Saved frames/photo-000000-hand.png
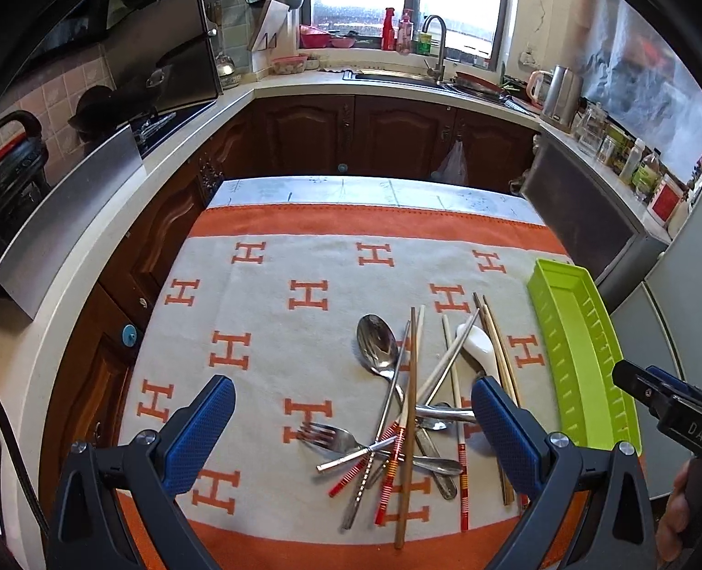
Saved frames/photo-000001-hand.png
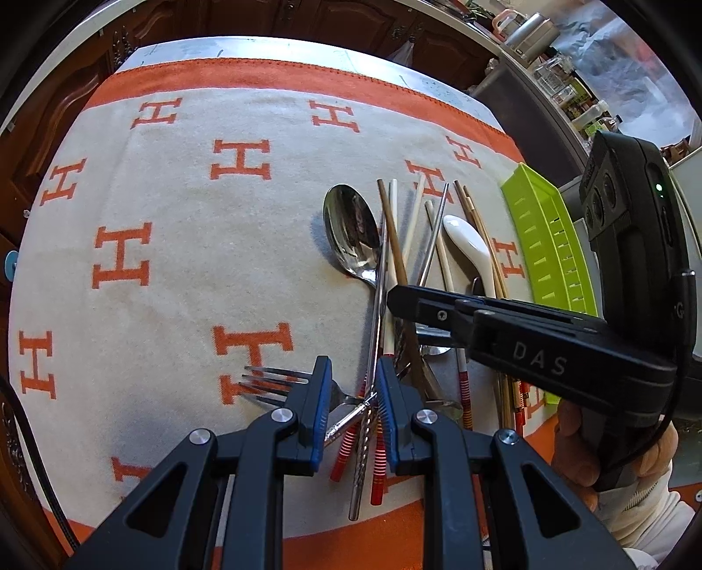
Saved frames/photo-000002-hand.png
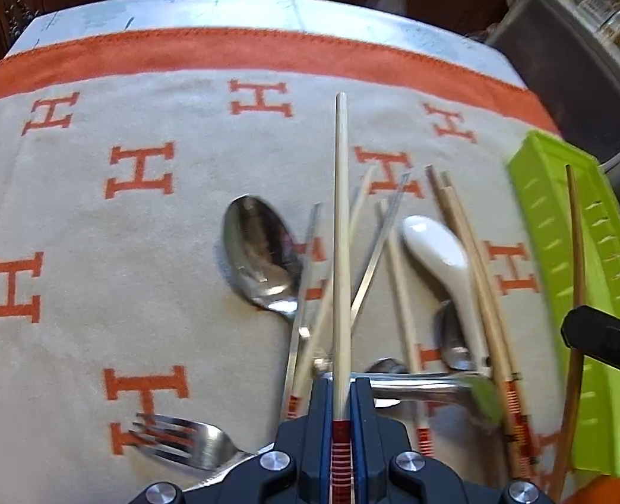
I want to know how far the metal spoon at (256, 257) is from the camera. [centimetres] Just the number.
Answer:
19.5
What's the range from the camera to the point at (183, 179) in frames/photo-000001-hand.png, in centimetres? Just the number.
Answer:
15.7
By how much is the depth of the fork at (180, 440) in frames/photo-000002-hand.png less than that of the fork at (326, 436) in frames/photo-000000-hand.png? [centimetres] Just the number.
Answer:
6.4
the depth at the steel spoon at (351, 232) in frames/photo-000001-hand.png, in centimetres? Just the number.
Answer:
17.4
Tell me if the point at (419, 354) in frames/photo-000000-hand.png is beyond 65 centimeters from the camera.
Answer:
nope
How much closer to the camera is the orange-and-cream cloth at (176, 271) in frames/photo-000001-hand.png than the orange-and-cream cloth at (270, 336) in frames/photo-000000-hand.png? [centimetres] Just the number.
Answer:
15.9
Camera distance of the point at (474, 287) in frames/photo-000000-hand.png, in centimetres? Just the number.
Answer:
36.0
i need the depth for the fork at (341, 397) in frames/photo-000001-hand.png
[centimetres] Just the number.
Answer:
14.5
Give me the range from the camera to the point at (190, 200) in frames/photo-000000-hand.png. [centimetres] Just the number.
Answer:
54.6
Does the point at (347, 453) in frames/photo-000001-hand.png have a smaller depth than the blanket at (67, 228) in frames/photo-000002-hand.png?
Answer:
yep
